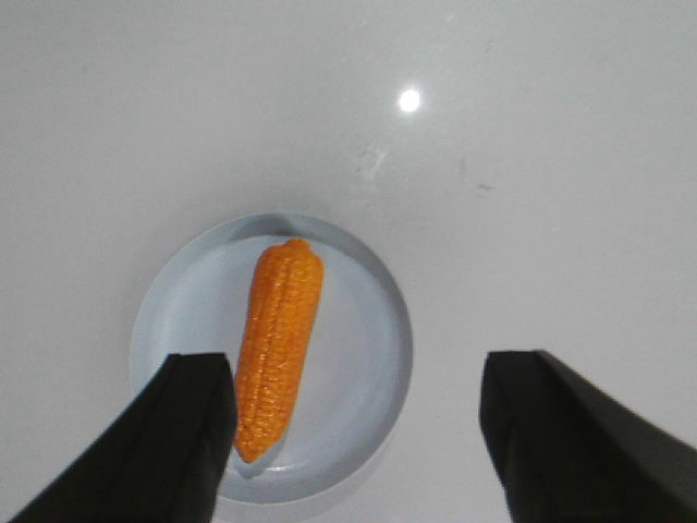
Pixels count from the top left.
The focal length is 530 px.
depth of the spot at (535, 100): 40.3 cm
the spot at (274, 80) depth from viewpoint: 40.7 cm
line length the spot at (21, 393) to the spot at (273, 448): 17.3 cm
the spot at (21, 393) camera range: 36.0 cm
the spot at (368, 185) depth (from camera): 39.0 cm
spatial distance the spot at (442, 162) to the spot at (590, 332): 15.5 cm
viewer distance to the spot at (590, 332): 36.7 cm
